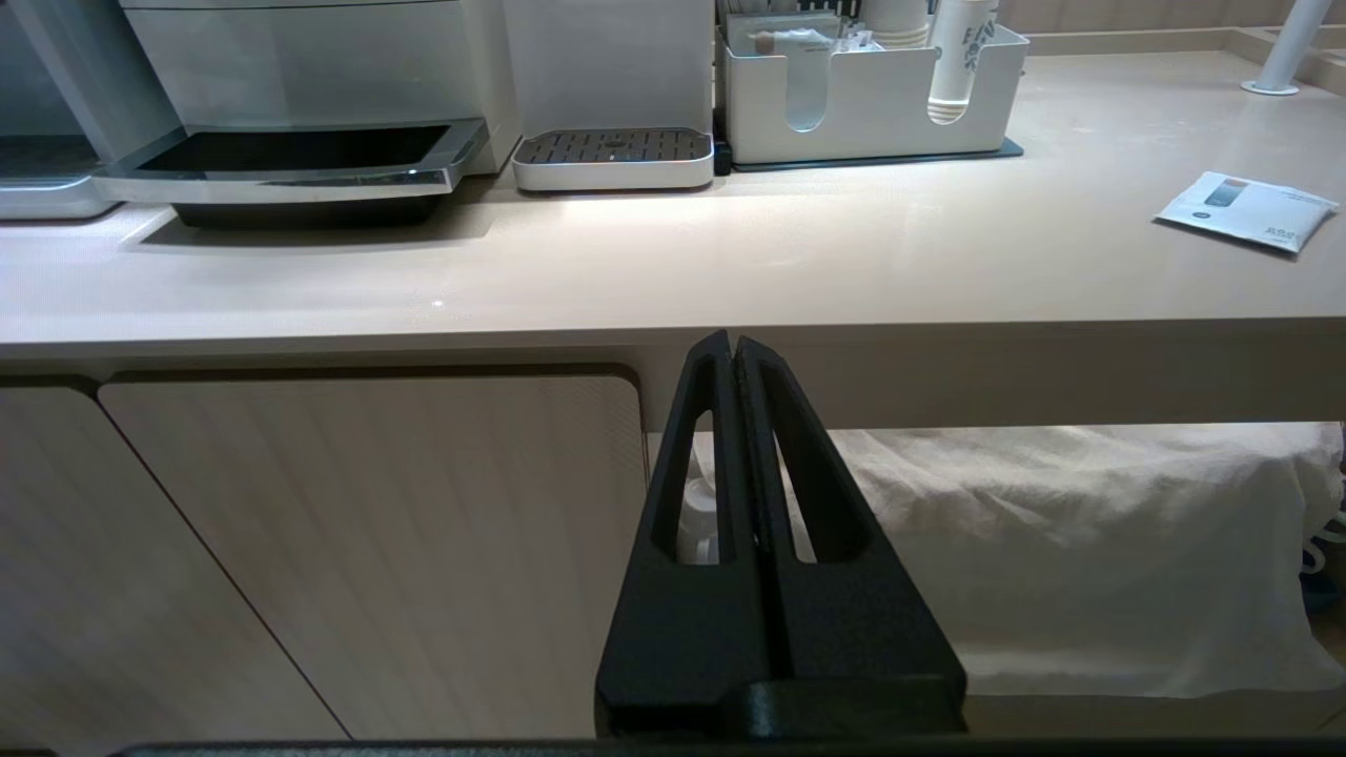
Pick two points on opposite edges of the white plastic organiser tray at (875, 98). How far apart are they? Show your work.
Physical size ≈ 9.7 cm
Opposite edges: (873, 51), (878, 157)
Size in pixels = √((878 - 873)² + (157 - 51)²) = 106 px
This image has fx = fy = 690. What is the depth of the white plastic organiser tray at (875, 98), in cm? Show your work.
Distance = focal length · physical size / size in pixels = 690 · 9.7 / 106 = 63.1 cm
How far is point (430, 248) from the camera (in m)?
0.565
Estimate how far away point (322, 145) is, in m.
0.608
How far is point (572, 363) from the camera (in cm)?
49.0
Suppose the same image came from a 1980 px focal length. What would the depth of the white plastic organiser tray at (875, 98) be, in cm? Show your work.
Distance = focal length · physical size / size in pixels = 1980 · 9.7 / 106 = 181.2 cm
